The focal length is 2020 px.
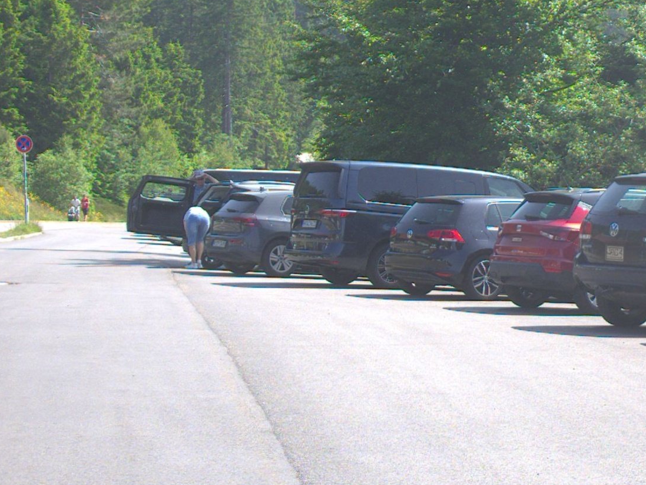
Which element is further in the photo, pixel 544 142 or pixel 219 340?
pixel 544 142

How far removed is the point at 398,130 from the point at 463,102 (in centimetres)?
173

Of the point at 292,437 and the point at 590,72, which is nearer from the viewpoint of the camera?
the point at 292,437

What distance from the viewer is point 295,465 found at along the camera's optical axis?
1036 cm

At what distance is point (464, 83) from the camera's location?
4071cm

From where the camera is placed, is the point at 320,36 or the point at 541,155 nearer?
the point at 541,155

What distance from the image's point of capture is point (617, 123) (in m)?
39.9

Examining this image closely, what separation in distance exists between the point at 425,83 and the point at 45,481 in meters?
30.3

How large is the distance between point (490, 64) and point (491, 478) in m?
30.6

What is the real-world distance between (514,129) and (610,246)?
738 inches

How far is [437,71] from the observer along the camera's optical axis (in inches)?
1615

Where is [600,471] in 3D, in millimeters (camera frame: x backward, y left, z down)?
(-10478, -1442, 1185)

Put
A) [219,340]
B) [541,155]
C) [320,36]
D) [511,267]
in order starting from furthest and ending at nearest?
[320,36] → [541,155] → [511,267] → [219,340]

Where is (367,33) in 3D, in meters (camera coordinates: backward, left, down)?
(-50.54, -1.12, -5.20)

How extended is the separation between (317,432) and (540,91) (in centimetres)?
2821

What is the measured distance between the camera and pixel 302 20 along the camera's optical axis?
5149 cm

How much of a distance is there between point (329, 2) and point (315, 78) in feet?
6.85

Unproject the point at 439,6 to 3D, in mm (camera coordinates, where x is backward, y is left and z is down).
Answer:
(-41544, -2412, -4839)

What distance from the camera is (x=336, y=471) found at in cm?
1031

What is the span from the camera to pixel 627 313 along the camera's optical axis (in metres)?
22.1

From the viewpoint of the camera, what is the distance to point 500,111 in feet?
133

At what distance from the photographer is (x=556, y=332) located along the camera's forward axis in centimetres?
2037

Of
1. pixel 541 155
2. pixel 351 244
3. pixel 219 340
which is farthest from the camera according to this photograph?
pixel 541 155
